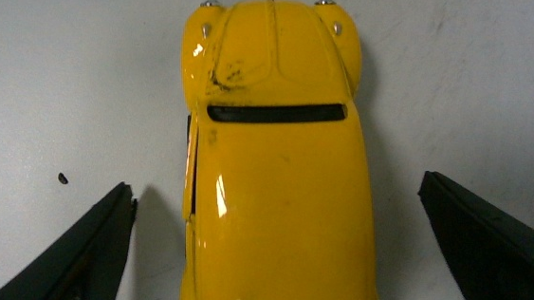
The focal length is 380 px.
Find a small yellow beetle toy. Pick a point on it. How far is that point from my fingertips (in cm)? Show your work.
Where the fingertips would meet: pixel (260, 186), depth: about 10.0 cm
Small yellow beetle toy: pixel (278, 201), depth: about 7.9 cm
Ahead = object depth - fingertip depth = 7.9 - 10.0 = -2.1 cm
Right of the fingertips: about 0.2 cm
Down from the fingertips: about -0.2 cm
Distance = sqrt(ahead^2 + right^2 + down^2) = sqrt((-2.1)^2 + 0.2^2 + (-0.2)^2) = 2.1 cm
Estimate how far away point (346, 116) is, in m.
0.087
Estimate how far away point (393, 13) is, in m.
0.127
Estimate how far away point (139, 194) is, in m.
0.107
